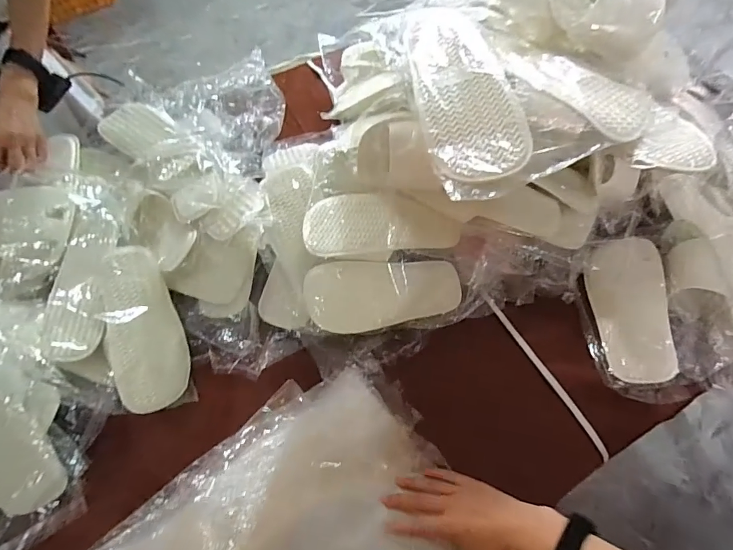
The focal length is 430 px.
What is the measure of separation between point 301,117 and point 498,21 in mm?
480

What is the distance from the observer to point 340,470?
1.689 feet

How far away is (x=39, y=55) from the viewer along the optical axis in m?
0.726

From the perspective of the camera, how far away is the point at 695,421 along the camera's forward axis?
126.4cm

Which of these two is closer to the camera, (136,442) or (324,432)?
(324,432)

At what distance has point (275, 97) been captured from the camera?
88.1cm

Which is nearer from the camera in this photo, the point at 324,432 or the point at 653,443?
the point at 324,432

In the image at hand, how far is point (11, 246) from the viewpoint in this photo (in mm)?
589

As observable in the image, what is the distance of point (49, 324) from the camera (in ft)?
1.976

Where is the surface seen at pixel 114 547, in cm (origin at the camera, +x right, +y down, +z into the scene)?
(-29.0, 31.4, 49.5)

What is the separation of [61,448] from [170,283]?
25.0cm

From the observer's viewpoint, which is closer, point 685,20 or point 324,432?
point 324,432

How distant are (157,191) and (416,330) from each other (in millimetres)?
461

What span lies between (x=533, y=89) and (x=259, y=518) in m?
0.585

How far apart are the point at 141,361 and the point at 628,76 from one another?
0.763 meters

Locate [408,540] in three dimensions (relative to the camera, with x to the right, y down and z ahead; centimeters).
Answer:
(4.9, 30.9, 49.9)

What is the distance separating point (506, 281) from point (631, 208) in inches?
8.46

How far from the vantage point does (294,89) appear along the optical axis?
0.977m

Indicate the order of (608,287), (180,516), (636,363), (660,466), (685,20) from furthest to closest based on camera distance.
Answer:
(685,20) → (660,466) → (608,287) → (636,363) → (180,516)

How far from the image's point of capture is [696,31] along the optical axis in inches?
79.01

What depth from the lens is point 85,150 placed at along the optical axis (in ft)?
2.539

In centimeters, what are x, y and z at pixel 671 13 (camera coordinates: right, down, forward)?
(148.7, -127.5, 208.9)

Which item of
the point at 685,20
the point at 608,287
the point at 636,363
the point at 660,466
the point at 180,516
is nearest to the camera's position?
the point at 180,516
